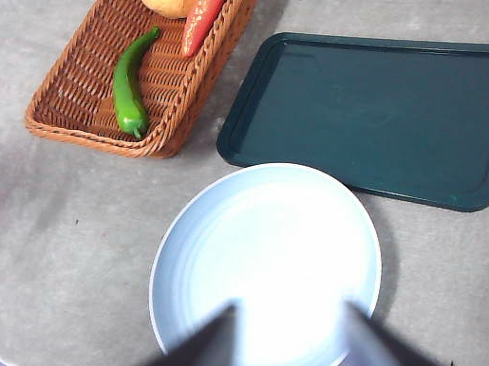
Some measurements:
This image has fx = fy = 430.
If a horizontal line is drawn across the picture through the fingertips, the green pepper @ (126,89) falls above it.
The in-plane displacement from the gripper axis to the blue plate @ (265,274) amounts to 2.2 cm left and 10.2 cm down.
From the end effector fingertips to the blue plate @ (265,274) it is 24.0 cm.
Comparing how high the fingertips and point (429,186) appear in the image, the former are lower.
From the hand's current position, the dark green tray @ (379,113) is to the right.
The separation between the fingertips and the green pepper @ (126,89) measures 40.3 cm.
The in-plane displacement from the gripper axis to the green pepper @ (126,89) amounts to 17.3 cm left and 4.3 cm up.
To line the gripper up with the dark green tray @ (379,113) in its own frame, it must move 2.7 cm up.
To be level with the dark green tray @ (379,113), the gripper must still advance 29.2 cm.
